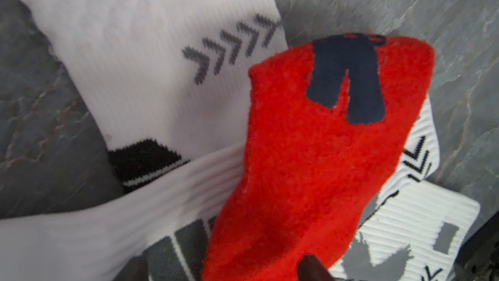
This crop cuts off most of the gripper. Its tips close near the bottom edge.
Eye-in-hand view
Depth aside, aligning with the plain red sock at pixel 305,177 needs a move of 1.3 inches to the right and 1.1 inches up.
